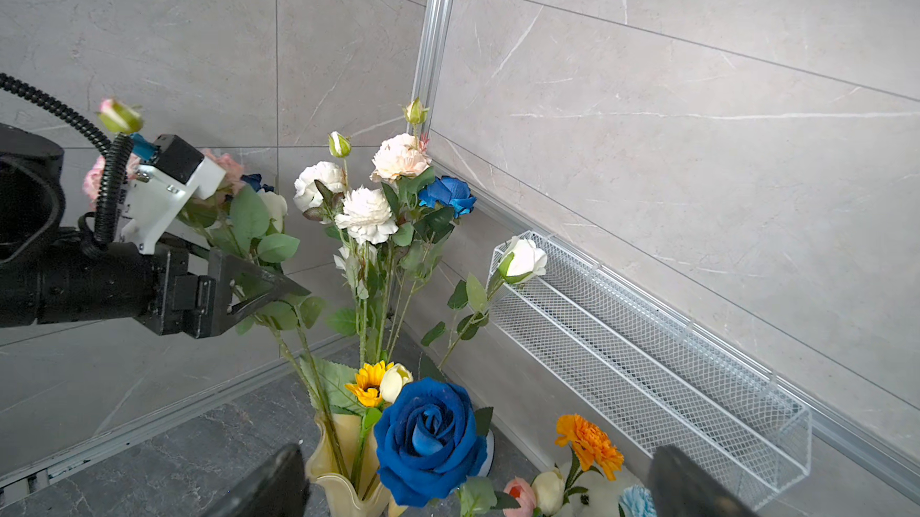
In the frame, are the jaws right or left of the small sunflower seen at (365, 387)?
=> Right
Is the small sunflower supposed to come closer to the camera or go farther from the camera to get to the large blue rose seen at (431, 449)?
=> Closer
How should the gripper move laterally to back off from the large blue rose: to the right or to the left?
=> Right
